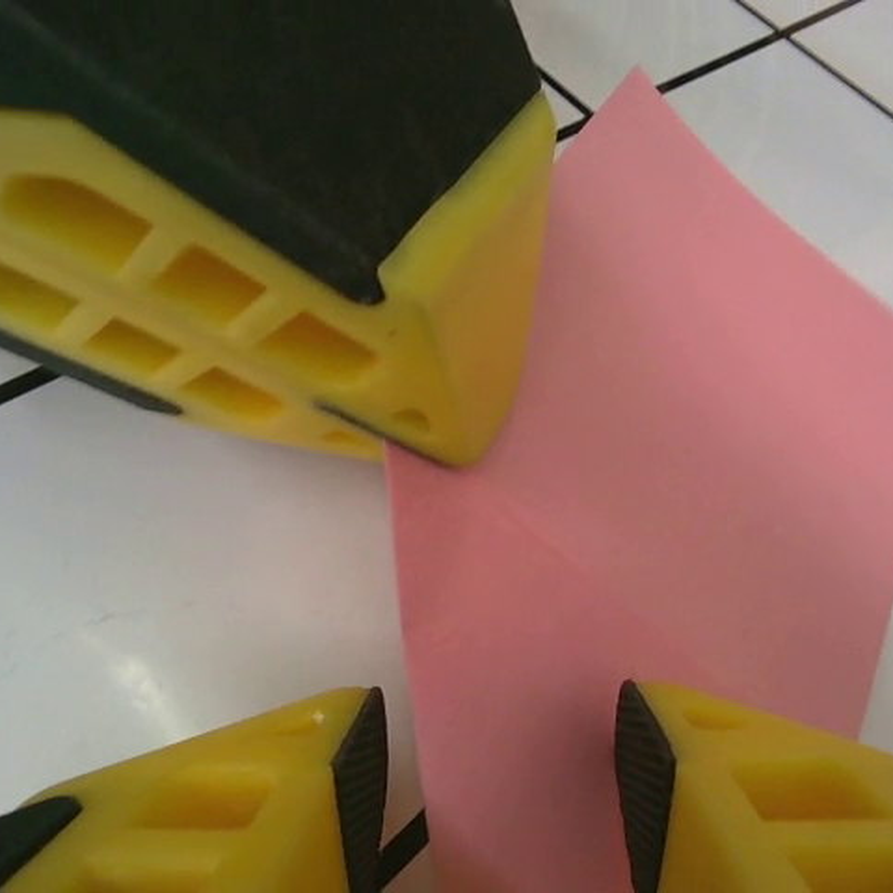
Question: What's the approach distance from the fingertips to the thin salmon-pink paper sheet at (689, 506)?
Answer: About 5.3 centimetres

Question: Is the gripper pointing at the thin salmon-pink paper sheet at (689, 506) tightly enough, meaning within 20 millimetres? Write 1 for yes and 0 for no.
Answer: 0

